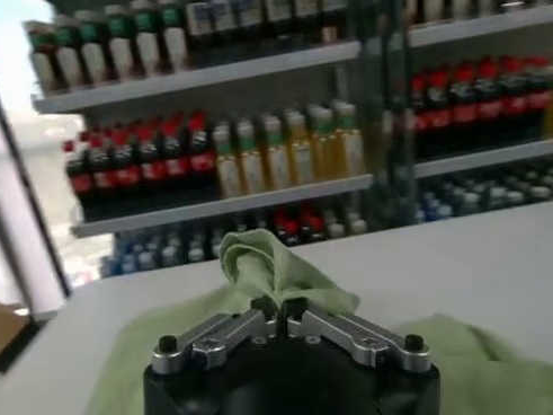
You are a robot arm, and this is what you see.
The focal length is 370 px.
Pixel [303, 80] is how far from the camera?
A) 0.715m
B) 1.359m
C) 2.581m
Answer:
B
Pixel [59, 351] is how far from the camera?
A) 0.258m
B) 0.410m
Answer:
B
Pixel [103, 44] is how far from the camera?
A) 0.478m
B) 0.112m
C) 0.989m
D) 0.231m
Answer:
C
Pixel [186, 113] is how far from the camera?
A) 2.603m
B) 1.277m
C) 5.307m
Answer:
B
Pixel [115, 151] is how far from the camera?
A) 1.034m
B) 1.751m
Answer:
A
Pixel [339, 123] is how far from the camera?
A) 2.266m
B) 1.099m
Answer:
B
